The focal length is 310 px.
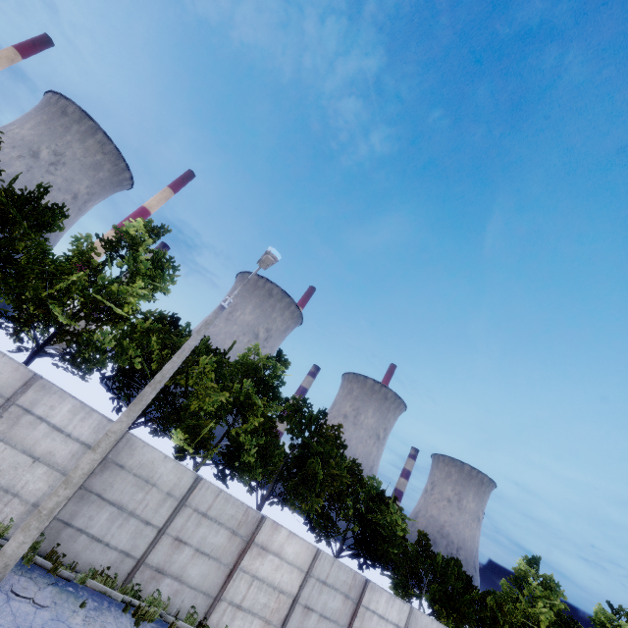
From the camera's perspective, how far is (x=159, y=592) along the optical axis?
32.8 ft

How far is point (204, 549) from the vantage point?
10.9 meters

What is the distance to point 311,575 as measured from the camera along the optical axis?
12609 millimetres

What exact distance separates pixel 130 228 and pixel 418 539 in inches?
1058

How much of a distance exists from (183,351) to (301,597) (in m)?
10.8

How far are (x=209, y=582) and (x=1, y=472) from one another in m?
7.34

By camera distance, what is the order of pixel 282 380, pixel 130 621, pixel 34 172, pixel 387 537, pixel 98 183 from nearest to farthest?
pixel 130 621 < pixel 282 380 < pixel 387 537 < pixel 34 172 < pixel 98 183

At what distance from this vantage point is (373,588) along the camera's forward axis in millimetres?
13789

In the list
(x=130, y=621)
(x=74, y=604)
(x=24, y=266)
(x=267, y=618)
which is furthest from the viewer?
(x=267, y=618)

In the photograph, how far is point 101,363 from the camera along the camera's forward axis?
13.7 meters

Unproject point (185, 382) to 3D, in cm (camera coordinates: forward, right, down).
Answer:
(1380, -563, 300)

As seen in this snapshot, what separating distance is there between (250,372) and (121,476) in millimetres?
7962

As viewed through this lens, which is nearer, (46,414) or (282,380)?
(46,414)

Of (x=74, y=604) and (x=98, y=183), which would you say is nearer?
(x=74, y=604)

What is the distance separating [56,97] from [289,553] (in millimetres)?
99556

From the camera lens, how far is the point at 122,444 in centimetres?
1021

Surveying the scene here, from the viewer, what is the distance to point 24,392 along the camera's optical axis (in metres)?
9.34

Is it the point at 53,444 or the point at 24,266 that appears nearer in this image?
the point at 53,444

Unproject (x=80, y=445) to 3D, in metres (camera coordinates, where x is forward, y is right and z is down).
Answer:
(9.80, -7.28, 4.12)

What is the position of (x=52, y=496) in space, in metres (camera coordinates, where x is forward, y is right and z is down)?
(7.93, -6.60, 4.60)

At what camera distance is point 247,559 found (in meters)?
11.6

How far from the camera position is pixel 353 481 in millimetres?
22047

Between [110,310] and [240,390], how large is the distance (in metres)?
7.30
